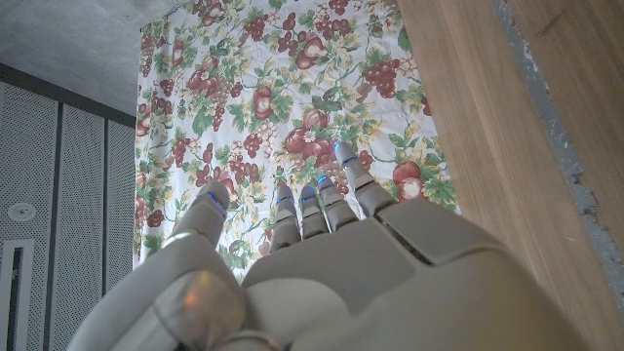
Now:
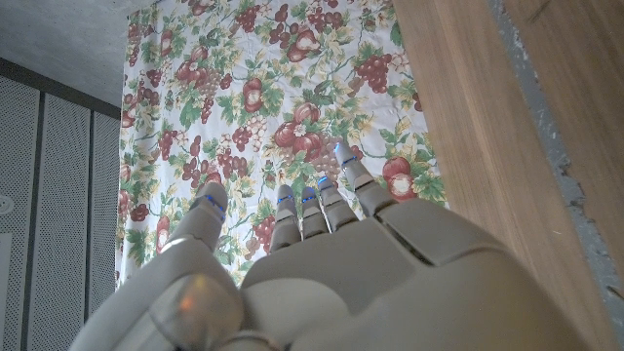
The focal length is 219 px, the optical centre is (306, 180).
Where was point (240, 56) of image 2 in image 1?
[249, 64]
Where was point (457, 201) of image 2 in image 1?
[469, 205]
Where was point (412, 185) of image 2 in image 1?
[423, 189]
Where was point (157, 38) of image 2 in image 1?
[169, 49]
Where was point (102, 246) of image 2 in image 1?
[120, 251]
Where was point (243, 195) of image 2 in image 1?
[255, 200]
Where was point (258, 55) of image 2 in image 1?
[267, 63]
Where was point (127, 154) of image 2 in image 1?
[142, 162]
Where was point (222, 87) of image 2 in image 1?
[233, 95]
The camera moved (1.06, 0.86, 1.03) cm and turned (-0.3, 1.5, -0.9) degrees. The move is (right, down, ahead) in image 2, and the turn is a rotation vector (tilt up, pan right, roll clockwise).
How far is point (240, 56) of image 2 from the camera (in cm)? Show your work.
Match in image 1: (249, 64)
Lens distortion: small, but non-square pixels can throw off triangulation
Depth by eye ~ 62.5 cm
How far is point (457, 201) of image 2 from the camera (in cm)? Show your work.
Match in image 1: (469, 205)
Lens distortion: small
Corrected for the turn = (469, 205) rotated by (0.3, -1.5, 0.9) degrees = (460, 206)
Parallax in y = 206 - 201 = 5 px, too small to triangulate
Depth by eye ~ 36.9 cm
